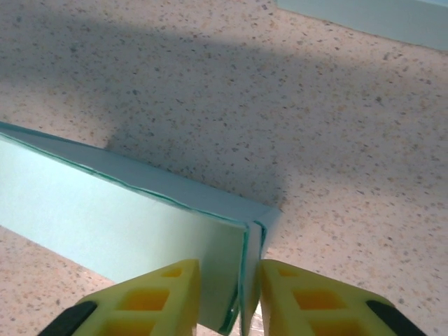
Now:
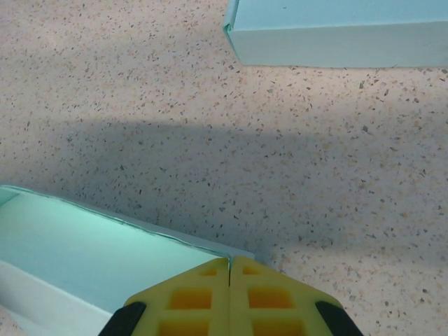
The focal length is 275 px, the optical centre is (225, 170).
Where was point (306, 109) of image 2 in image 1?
[331, 69]
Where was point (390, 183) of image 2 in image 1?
[387, 151]
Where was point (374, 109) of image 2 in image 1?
[390, 82]
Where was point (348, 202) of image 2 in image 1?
[348, 161]
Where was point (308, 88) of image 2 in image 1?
[336, 48]
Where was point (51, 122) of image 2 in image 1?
[49, 23]
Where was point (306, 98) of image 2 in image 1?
[332, 58]
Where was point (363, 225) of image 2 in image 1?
[356, 183]
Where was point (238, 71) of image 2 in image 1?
[271, 13]
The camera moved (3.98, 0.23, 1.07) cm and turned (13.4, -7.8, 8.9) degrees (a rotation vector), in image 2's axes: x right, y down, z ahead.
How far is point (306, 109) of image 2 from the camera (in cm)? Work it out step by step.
Same point in image 1: (331, 69)
Lens distortion: small
Corrected for the turn = (331, 69) rotated by (-13.4, 7.8, -8.9) degrees = (356, 116)
Parallax in x = 356 - 306 = 50 px
Pixels from centre = 356 - 225 = 131 px
Depth = (focal length * move right - pixels from centre * move ahead) / parallax = (275 * 3.98 - 131 * 1.07) / 50 = (1094.5 - 140.17) / 50 = 954.33 / 50 = 19.1 cm
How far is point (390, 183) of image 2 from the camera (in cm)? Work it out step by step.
Same point in image 1: (387, 151)
Lens distortion: small
Corrected for the turn = (387, 151) rotated by (-13.4, 7.8, -8.9) degrees = (442, 186)
Parallax in x = 442 - 390 = 52 px
Pixels from centre = 442 - 225 = 217 px
Depth = (focal length * move right - pixels from centre * move ahead) / parallax = (275 * 3.98 - 217 * 1.07) / 52 = (1094.5 - 232.19) / 52 = 862.31 / 52 = 16.6 cm
